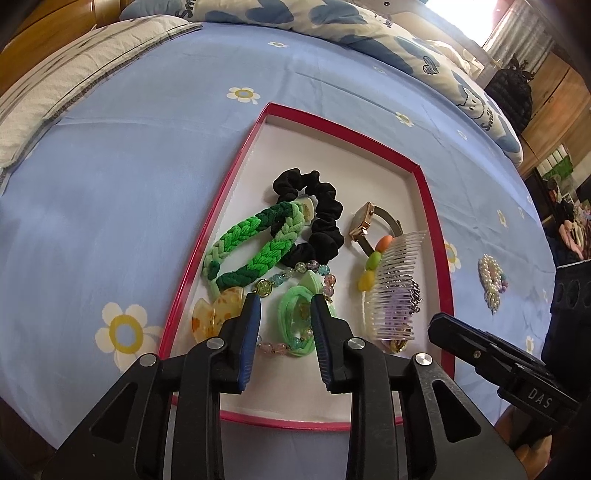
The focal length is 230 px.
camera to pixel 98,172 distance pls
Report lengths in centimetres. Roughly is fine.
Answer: Its depth is about 16 centimetres.
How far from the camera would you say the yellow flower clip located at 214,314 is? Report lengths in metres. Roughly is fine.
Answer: About 0.12 metres.
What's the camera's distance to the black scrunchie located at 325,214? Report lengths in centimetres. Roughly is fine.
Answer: Looks like 18 centimetres.
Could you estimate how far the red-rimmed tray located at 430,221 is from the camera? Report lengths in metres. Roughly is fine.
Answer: 0.22 metres from the camera.
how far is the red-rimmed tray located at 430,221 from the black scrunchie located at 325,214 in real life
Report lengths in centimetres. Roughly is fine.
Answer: Looks like 14 centimetres.
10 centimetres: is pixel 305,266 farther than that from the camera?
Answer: Yes.
